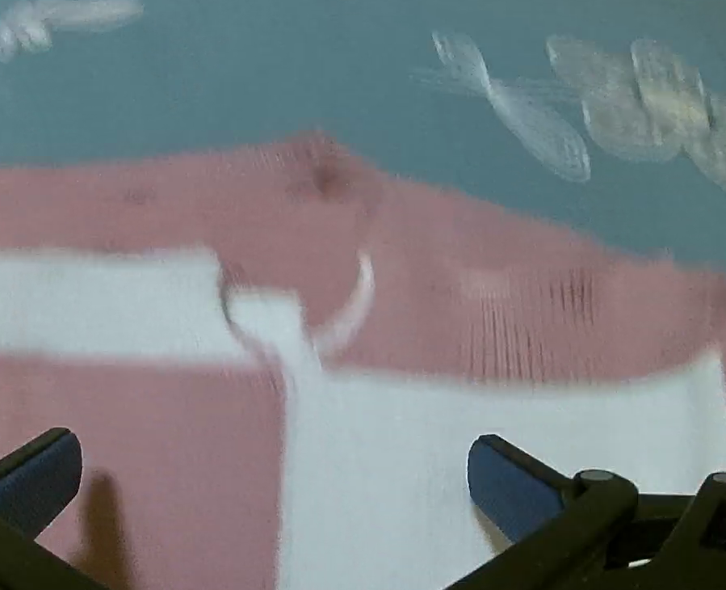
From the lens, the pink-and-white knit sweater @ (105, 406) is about 17.5 centimeters away.
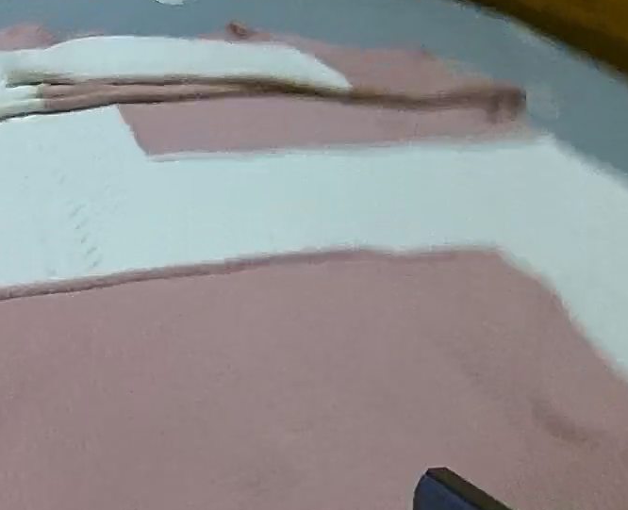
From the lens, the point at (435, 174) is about 38.1 centimeters away.
